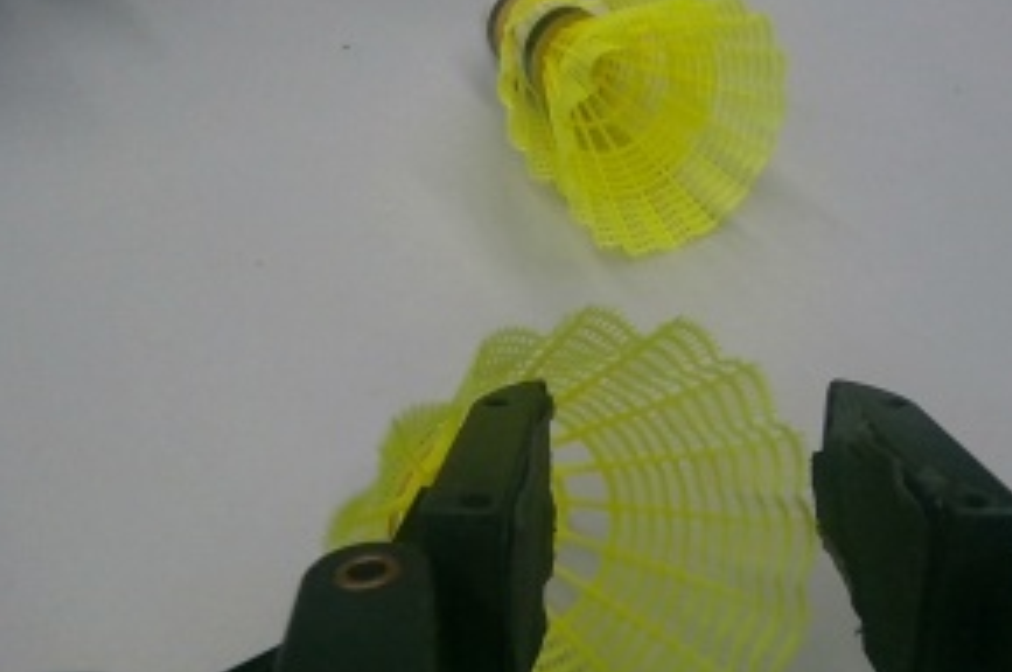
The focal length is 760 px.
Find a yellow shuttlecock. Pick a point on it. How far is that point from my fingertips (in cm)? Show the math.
Where the fingertips would meet: pixel (682, 436), depth ≈ 11.2 cm
Yellow shuttlecock: pixel (604, 134), depth ≈ 22.0 cm
Forward = object depth − fingertip depth = 22.0 − 11.2 = 10.8 cm
Right of the fingertips ≈ -1.4 cm
Down from the fingertips ≈ -8.1 cm
Straight-line distance = √(forward² + right² + down²) = √(10.8² + (-1.4)² + (-8.1)²) = 13.6 cm
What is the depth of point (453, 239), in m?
0.205
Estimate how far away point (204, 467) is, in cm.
16.1
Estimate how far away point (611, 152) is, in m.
0.218
